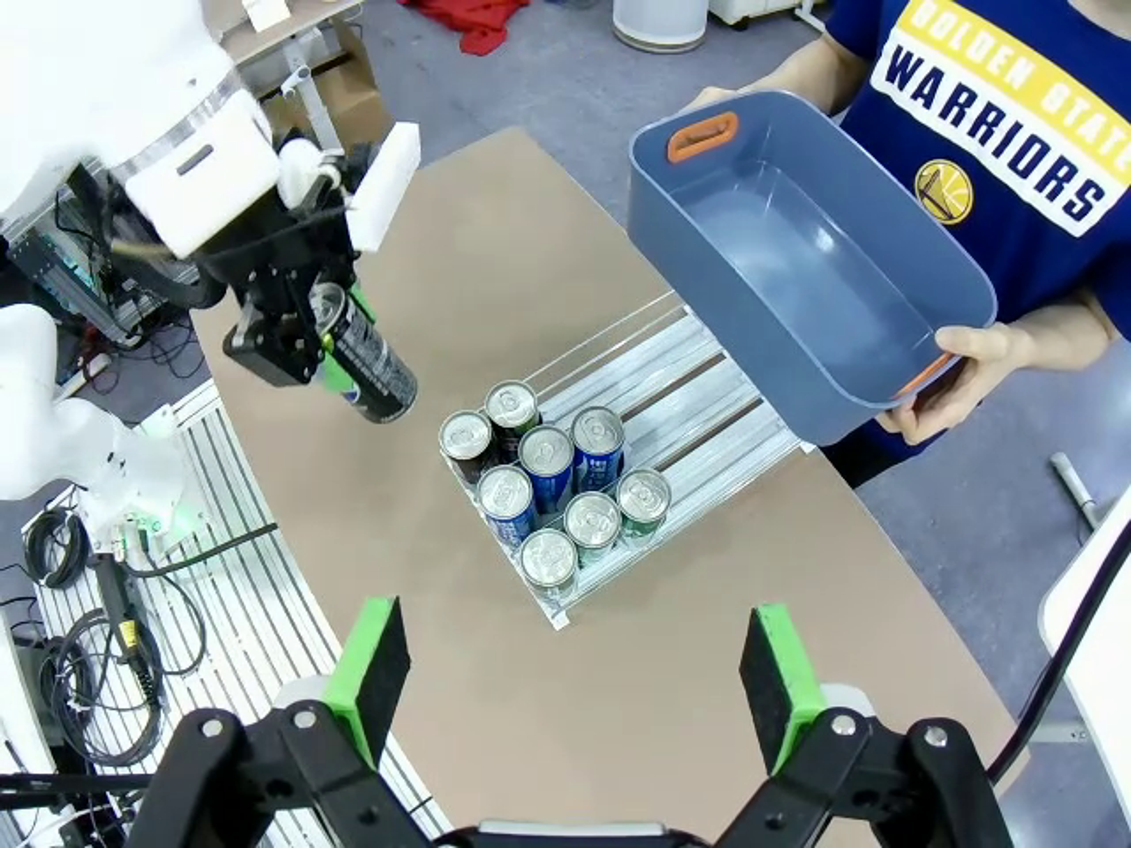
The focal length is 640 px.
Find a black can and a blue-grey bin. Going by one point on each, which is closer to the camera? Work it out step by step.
Black can: pixel (465, 431), depth: about 62.1 cm
Blue-grey bin: pixel (796, 246), depth: about 55.8 cm
Comparison: 55.8 < 62.1
Answer: blue-grey bin
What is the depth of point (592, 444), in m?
0.60
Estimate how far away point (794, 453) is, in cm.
73.4
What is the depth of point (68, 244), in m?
1.57
